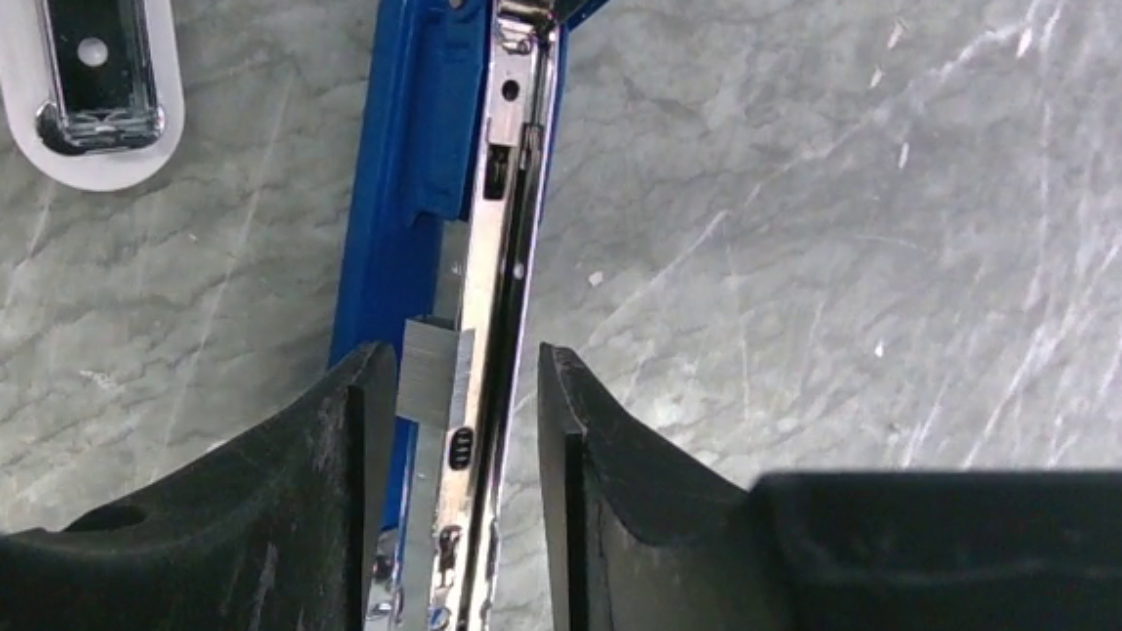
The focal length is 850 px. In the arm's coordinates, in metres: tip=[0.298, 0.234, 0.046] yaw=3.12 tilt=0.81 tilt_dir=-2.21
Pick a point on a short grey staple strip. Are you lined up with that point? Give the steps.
Short grey staple strip: pixel (436, 370)
Spot straight below the gripper: (430, 347)
Offset right in the image ≈ 0.001 m
Offset up in the image ≈ -0.004 m
Image right, in the arm's axes = (cos(yaw), sin(yaw)) = (cos(3.12), sin(3.12)) = (-1.000, 0.022)
Image up, in the arm's axes = (-sin(yaw), cos(yaw)) = (-0.022, -1.000)
Move = offset right × image right + offset up × image up = 0.001 × (-1.000, 0.022) + (-0.004) × (-0.022, -1.000) = (-0.001, 0.004) m
New position = tip + move = (0.298, 0.234) + (-0.001, 0.004) = (0.297, 0.238) m
Distance to move = √((-0.001)² + 0.004²) = 0.004 m
Lined up (within 0.02 m)? 0.004 < 0.02, so yes
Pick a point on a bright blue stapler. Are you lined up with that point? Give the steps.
Bright blue stapler: pixel (407, 217)
Spot straight below the gripper: (430, 347)
Offset right in the image ≈ 0.004 m
Offset up in the image ≈ 0.022 m
Image right, in the arm's axes = (cos(yaw), sin(yaw)) = (cos(3.12), sin(3.12)) = (-1.000, 0.022)
Image up, in the arm's axes = (-sin(yaw), cos(yaw)) = (-0.022, -1.000)
Move = offset right × image right + offset up × image up = 0.004 × (-1.000, 0.022) + 0.022 × (-0.022, -1.000) = (-0.004, -0.022) m
New position = tip + move = (0.298, 0.234) + (-0.004, -0.022) = (0.294, 0.212) m
Distance to move = √((-0.004)² + (-0.022)²) = 0.022 m
Lined up (within 0.02 m)? 0.022 ≥ 0.02, so no
